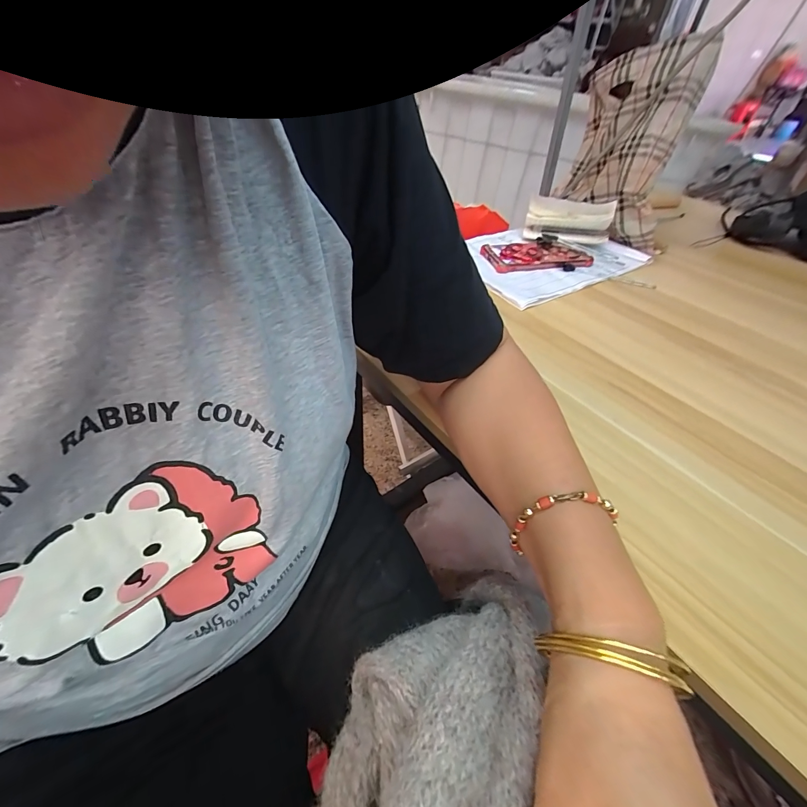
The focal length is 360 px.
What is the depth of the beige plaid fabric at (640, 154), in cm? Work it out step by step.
Endpoints: (699, 32), (624, 244)
Actual span ≈ 37.6 cm
Span in pixels = √((699 - 624)² + (244 - 32)²) = 225 px
Depth = focal length · actual span / span in pixels = 360 · 37.6 / 225 = 60.2 cm
